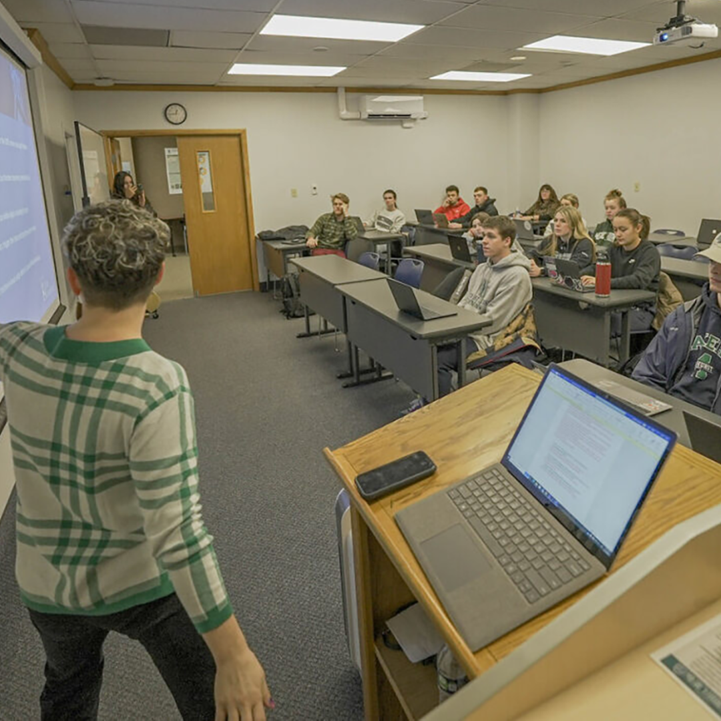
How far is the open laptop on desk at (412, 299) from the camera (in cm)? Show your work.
Endpoints: (386, 280), (457, 314)
True span ≈ 44.1 cm
Apparent span = sqrt((457 - 386)^2 + (314 - 280)^2) = 79 px
Focal length ≈ 610 px
Distance = focal length * true span / apparent span = 610 * 44.1 / 79 = 340.5 cm
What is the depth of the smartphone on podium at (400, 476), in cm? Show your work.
Endpoints: (358, 491), (433, 461)
True span ≈ 17.5 cm
Apparent span = sqrt((433 - 358)^2 + (491 - 461)^2) = 81 px
Distance = focal length * true span / apparent span = 610 * 17.5 / 81 = 131.8 cm
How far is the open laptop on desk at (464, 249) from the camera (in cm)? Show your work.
Endpoints: (447, 244), (483, 251)
True span ≈ 31.4 cm
Apparent span = sqrt((483 - 447)^2 + (251 - 244)^2) = 37 px
Distance = focal length * true span / apparent span = 610 * 31.4 / 37 = 517.7 cm
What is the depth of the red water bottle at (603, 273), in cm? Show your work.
Endpoints: (604, 250), (603, 297)
True span ≈ 30.0 cm
Apparent span = sqrt((604 - 603)^2 + (297 - 250)^2) = 47 px
Distance = focal length * true span / apparent span = 610 * 30.0 / 47 = 389.4 cm
